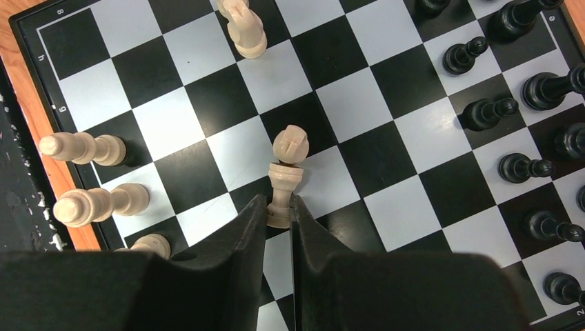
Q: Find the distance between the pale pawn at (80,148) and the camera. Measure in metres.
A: 0.130
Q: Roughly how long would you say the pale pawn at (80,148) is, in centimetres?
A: 4.1
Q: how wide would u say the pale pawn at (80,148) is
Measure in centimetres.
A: 1.4
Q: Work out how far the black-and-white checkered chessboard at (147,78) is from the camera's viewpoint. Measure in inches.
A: 6.4
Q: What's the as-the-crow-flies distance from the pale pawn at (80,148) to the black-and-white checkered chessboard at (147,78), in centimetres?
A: 5.3
